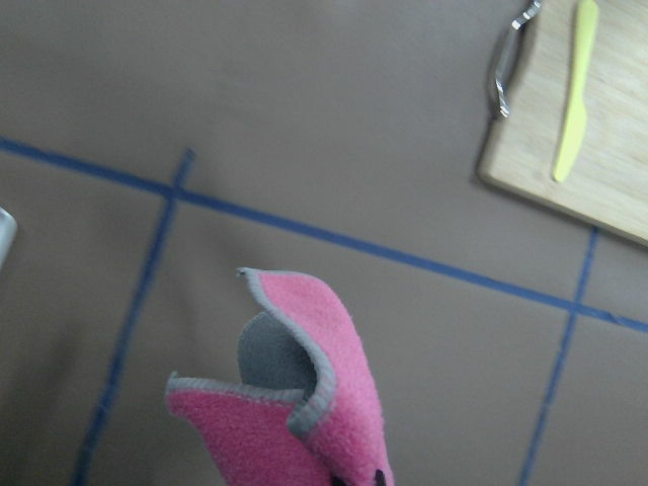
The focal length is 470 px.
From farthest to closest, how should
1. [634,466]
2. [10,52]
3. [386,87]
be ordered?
[634,466]
[386,87]
[10,52]

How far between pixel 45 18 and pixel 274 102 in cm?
18.0

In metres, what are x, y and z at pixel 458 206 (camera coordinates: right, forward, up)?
(0.123, 0.435, 0.037)

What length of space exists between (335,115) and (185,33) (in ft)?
0.45

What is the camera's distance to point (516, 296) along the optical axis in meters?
0.45

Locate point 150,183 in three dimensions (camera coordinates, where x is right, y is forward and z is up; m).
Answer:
(-0.137, 0.372, 0.049)

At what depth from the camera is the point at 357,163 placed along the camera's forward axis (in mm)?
411

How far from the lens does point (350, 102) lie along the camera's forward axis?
0.41m

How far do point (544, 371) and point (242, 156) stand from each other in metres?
0.35

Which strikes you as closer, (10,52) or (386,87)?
(10,52)

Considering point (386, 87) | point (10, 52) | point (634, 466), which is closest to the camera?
point (10, 52)

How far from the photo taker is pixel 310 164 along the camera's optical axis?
0.40m

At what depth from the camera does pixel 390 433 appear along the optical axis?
16.77 inches

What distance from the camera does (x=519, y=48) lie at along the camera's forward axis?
17.36 inches

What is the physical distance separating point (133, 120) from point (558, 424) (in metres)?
0.48

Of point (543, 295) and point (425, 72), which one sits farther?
point (543, 295)

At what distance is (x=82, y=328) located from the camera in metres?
0.36

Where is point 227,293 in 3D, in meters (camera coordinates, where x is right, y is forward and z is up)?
(-0.080, 0.388, -0.039)

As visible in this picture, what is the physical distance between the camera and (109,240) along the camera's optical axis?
0.37m

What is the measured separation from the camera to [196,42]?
37.7 centimetres

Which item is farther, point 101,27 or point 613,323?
point 613,323

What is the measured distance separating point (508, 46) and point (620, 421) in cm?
39.7

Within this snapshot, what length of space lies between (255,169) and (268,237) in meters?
0.06
